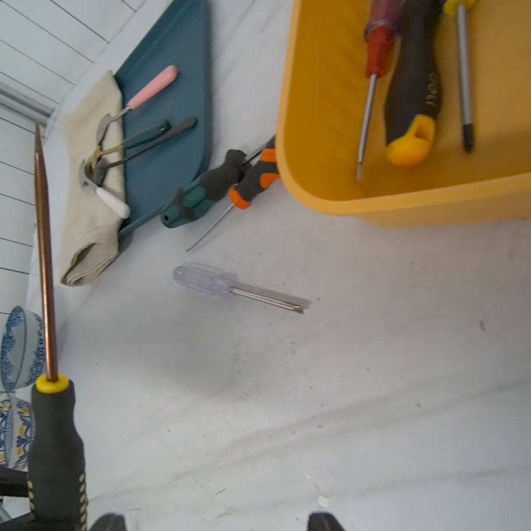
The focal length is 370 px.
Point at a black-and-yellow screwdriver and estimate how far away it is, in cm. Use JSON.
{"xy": [413, 100], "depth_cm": 19.0}
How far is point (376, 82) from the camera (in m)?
0.223
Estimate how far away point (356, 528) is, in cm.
21.3
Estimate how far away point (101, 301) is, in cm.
48.5
